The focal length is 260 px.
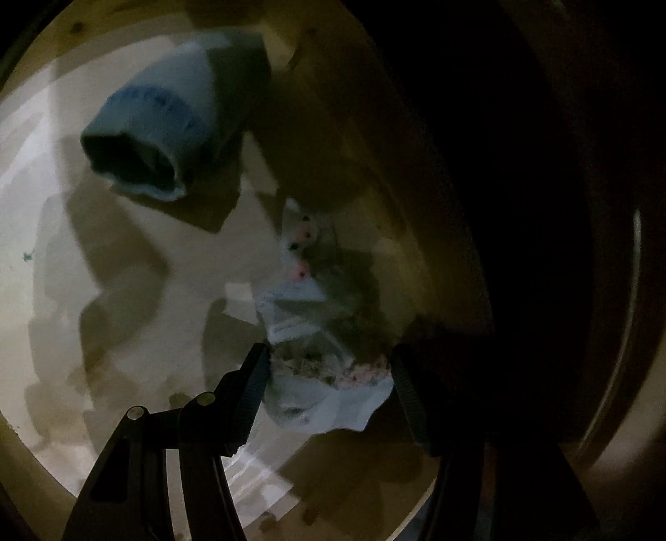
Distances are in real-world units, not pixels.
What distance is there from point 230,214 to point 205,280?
40mm

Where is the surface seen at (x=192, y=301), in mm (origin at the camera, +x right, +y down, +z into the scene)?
(-74, 10, 120)

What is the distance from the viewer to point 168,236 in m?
0.113

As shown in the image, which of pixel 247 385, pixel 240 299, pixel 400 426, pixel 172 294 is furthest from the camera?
pixel 400 426

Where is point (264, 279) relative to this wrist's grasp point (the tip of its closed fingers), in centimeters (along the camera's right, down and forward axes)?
(-4.1, -3.8, 1.6)

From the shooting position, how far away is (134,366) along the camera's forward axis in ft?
0.320

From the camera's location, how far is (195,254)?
122 millimetres

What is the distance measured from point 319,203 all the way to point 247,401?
12.9cm

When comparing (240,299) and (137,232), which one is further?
(240,299)

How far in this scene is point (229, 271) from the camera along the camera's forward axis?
0.134 meters

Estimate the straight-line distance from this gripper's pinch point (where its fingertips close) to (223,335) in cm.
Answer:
6.1

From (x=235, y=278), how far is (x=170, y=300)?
39 millimetres

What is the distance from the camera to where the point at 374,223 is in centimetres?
19.2

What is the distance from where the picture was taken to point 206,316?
12.5cm

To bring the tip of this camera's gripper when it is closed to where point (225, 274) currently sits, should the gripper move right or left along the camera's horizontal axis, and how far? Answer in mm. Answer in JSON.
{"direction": "left", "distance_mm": 60}

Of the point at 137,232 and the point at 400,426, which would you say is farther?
the point at 400,426

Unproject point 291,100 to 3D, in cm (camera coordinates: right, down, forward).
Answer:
(-3.0, -13.3, 15.2)

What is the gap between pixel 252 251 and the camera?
141mm

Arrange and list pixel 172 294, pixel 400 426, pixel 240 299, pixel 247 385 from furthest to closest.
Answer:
pixel 400 426
pixel 240 299
pixel 172 294
pixel 247 385

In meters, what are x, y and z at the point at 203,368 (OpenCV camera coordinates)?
(-0.070, 0.047, 0.121)

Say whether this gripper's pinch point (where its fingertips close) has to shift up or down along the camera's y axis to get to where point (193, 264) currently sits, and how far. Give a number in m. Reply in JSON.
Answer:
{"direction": "up", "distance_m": 0.046}

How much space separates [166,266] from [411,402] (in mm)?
128

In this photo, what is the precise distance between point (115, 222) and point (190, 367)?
8.7cm

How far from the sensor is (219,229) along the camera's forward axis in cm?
13.0

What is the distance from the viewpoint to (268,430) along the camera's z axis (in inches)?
5.46

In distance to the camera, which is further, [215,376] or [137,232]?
[215,376]
